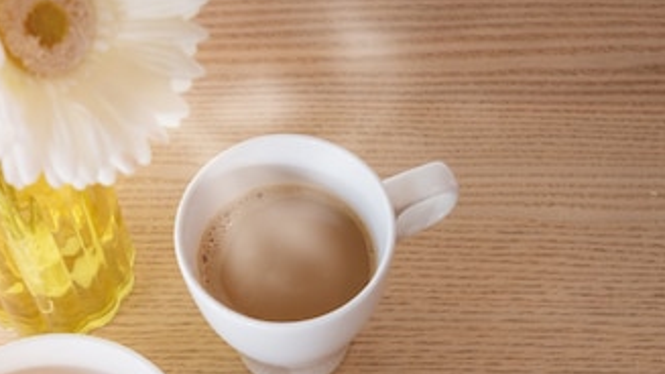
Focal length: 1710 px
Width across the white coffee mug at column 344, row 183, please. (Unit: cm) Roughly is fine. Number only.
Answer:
10
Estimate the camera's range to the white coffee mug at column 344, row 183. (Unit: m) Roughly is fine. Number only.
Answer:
0.78
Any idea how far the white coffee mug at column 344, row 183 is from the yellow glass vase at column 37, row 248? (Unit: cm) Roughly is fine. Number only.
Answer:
14
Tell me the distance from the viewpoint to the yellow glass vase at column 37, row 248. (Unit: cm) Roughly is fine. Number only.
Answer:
78
